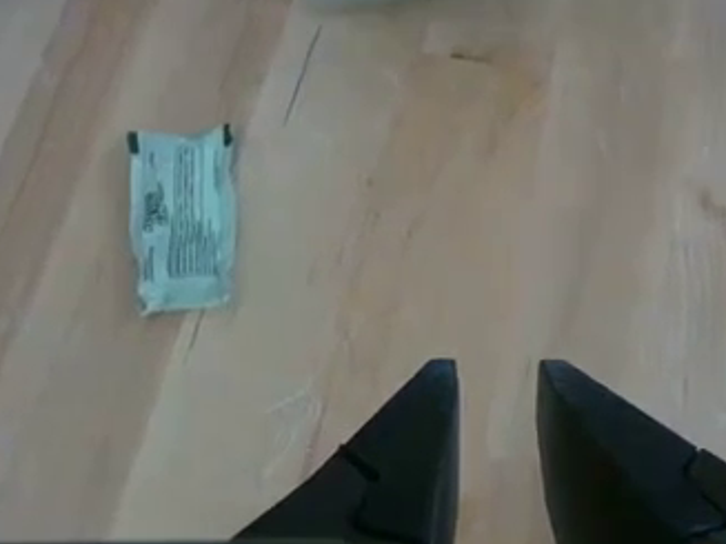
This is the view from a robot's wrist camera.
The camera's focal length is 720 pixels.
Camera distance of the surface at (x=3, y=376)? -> The surface at (x=3, y=376) sits about 21 cm away.
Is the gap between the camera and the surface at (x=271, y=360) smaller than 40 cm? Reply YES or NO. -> YES
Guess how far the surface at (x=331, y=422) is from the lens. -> 20 cm or so.
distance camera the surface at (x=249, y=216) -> About 22 cm.
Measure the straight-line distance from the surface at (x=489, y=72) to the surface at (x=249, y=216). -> About 9 cm.
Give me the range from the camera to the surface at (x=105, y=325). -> About 21 cm.
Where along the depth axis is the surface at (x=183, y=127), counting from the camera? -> I'd estimate 23 cm.
